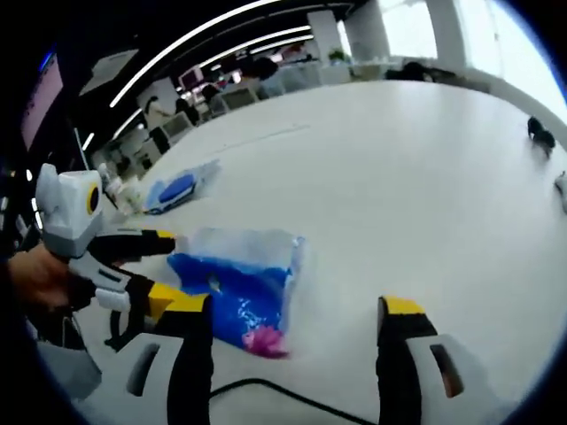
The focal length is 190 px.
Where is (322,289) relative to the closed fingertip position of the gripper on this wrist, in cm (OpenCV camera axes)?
(1.4, 0.6, 1.8)

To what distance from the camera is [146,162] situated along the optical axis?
3.33 meters

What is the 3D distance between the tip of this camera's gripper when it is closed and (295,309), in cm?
2.6

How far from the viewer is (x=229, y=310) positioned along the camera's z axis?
5.45 inches

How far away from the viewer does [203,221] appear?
256 mm

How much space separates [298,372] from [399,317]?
0.283ft

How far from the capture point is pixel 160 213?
0.32 m

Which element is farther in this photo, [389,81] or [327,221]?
[389,81]

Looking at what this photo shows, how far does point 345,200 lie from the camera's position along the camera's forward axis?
8.15 inches

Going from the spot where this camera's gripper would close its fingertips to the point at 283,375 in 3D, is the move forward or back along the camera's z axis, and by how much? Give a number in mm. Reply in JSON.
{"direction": "back", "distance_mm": 26}

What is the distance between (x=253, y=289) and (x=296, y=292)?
1.42 inches

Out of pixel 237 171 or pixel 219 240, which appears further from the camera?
pixel 237 171

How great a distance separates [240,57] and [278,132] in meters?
3.15

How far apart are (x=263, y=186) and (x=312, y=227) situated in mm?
115

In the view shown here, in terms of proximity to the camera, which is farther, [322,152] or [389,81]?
[389,81]

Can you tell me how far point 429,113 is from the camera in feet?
1.07

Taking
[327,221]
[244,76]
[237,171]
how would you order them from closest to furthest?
[327,221]
[237,171]
[244,76]

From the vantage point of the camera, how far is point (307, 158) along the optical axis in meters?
0.29

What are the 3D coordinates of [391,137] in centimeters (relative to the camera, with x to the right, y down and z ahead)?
(17.4, -13.8, 27.9)

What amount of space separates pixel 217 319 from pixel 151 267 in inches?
6.74

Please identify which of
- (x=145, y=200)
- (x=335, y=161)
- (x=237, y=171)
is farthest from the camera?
(x=145, y=200)

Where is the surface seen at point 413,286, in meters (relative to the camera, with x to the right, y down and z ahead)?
(0.098, 0.057, 0.121)

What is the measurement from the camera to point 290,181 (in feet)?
0.85

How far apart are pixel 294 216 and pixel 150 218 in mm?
338

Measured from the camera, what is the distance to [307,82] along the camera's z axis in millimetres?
1578

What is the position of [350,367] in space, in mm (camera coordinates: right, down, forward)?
(41, 106, 96)

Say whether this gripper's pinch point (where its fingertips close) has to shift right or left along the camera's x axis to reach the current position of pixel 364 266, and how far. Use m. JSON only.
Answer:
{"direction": "right", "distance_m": 0.050}
